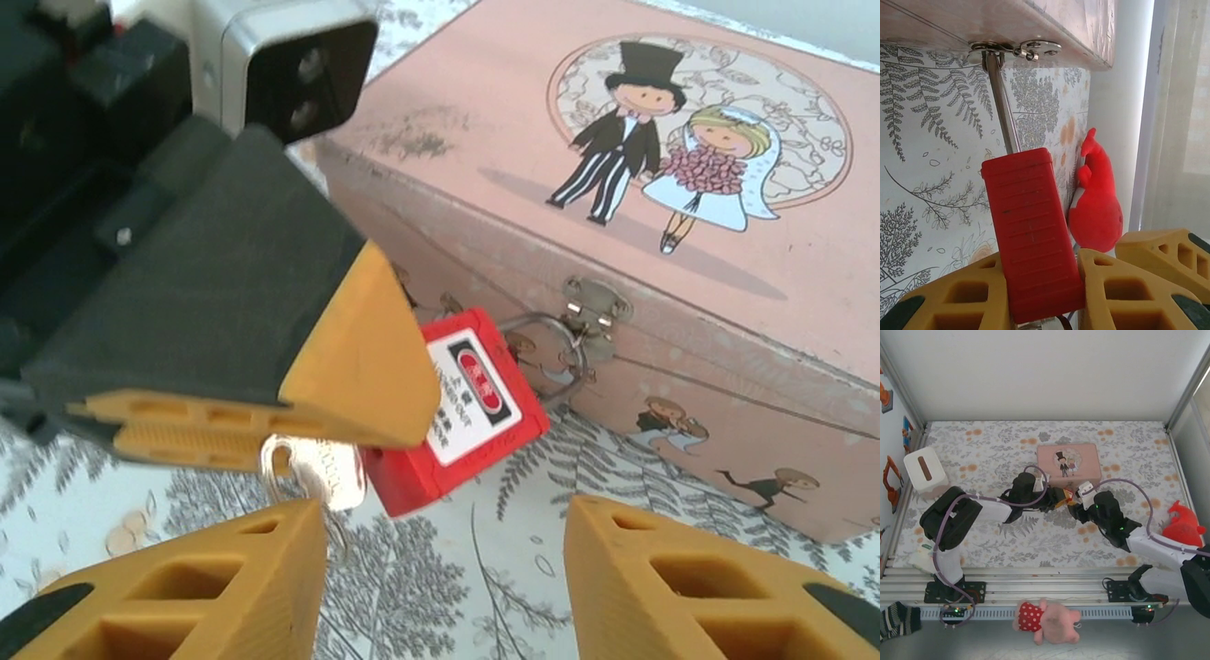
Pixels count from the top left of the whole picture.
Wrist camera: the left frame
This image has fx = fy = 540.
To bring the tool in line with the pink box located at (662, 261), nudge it right.
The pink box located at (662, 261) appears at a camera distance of 6.6 inches.
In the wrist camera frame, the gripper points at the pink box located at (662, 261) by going up.
